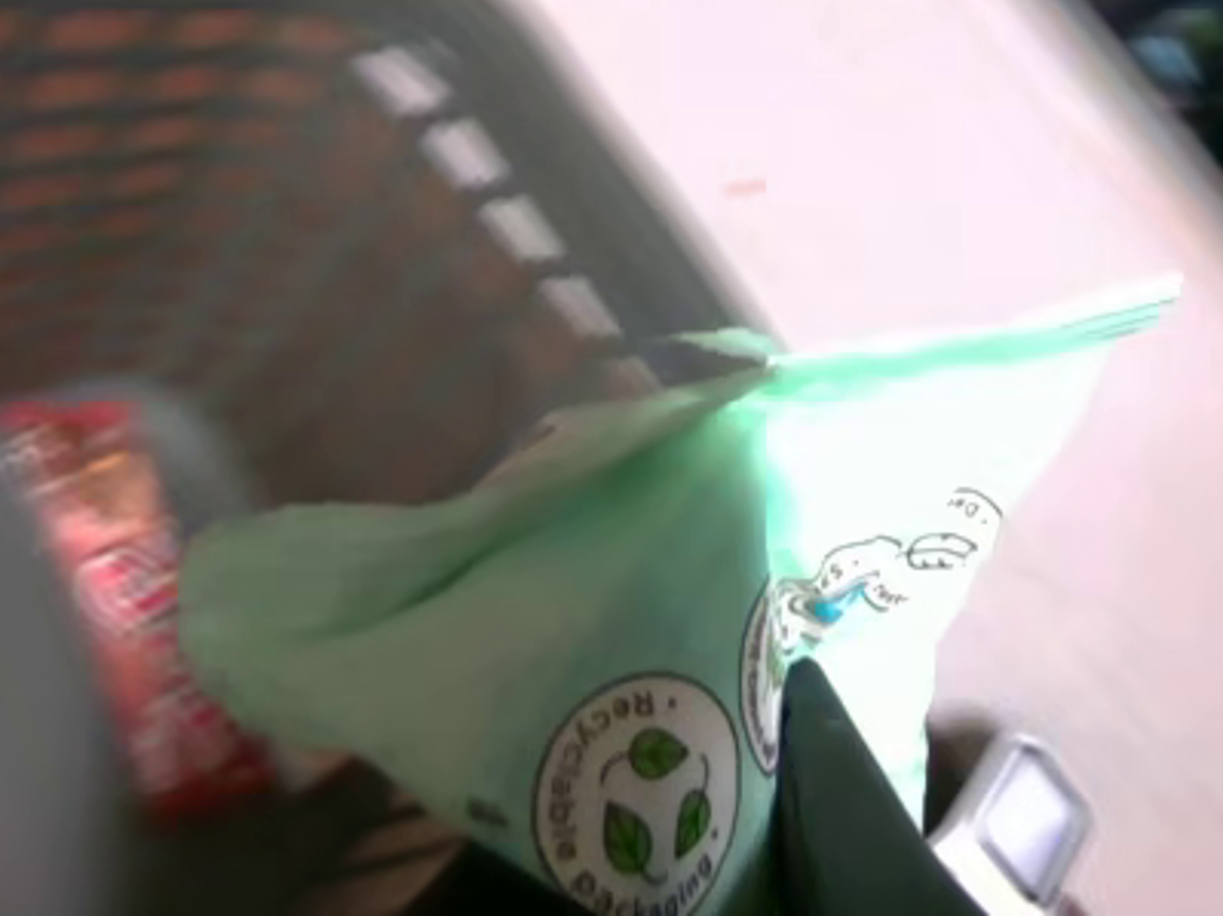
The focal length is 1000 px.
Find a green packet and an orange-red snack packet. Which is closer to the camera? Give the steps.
Green packet: at (550, 690), depth ≈ 7.0 cm
Orange-red snack packet: at (78, 467), depth ≈ 40.2 cm
Comparison: 7.0 < 40.2
Answer: green packet
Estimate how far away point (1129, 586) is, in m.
0.643
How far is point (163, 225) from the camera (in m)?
0.381
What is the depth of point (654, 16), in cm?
63.3
